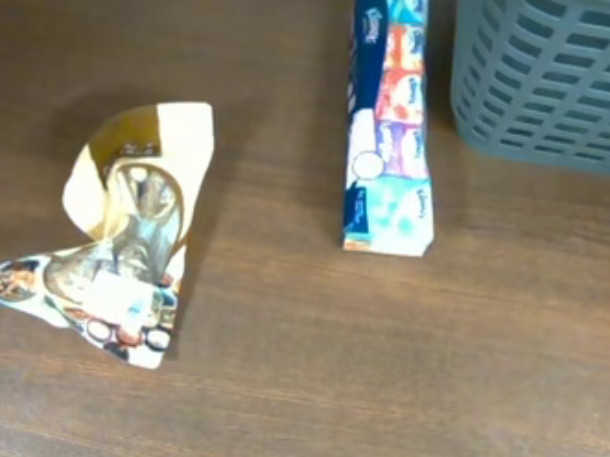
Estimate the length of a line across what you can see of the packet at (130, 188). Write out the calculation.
Physical size ≈ 19.4 cm
Edge pixels: (66, 327), (170, 103)
Apparent size = √((170 - 66)² + (327 - 103)²) = 247 px
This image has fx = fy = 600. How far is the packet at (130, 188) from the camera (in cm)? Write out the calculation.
Distance = focal length · physical size / apparent size = 600 · 19.4 / 247 = 47.1 cm
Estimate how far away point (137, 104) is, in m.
0.580
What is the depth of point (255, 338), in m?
0.492
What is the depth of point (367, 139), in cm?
51.3
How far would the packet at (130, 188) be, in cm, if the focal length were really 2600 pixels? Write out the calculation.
Distance = focal length · physical size / apparent size = 2600 · 19.4 / 247 = 204.2 cm
